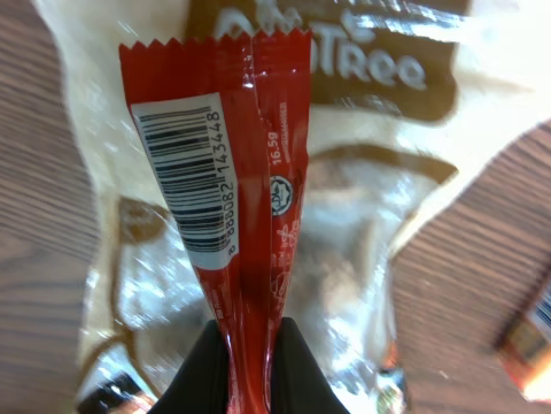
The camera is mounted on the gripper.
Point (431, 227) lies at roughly 15.0 cm from the camera.
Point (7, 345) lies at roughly 16.8 cm from the camera.
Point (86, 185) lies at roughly 13.5 cm from the camera.
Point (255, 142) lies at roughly 7.9 cm from the camera.
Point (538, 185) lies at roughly 14.5 cm from the camera.
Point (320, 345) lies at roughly 12.6 cm from the camera.
